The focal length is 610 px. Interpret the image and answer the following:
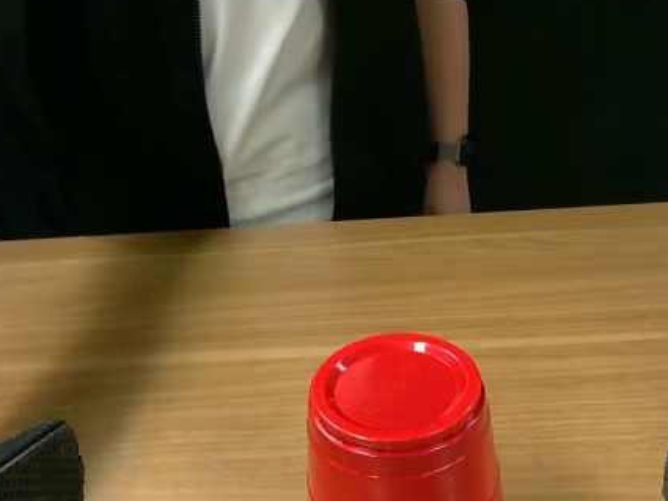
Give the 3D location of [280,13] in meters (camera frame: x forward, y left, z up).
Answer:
(0.574, 0.050, 0.225)

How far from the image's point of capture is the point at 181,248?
2.066ft

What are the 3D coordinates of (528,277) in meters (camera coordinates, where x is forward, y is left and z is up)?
(0.496, -0.161, -0.022)

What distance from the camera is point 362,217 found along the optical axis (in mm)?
669

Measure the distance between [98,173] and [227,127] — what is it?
156 mm

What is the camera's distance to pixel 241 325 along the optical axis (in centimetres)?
48.5

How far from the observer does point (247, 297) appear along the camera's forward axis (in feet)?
1.718

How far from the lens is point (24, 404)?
0.426m

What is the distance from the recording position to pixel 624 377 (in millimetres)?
371

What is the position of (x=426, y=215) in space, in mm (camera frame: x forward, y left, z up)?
(635, -97, 36)

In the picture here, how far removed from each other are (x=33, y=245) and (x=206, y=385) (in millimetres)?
373

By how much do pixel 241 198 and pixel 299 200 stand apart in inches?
2.46

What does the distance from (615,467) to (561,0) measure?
562 mm

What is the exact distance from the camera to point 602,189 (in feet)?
2.564

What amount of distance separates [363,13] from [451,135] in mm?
166

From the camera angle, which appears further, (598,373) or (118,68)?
(118,68)

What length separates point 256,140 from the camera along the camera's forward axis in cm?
62.9

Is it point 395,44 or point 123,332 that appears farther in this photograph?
point 395,44

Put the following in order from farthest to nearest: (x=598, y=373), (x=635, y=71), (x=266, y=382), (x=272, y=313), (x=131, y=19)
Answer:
(x=635, y=71) > (x=131, y=19) > (x=272, y=313) > (x=266, y=382) > (x=598, y=373)

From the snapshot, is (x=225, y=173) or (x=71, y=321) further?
(x=225, y=173)

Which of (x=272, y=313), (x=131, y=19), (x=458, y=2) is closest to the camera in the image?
(x=272, y=313)

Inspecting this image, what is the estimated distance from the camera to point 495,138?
0.753 m

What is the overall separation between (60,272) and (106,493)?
325 millimetres
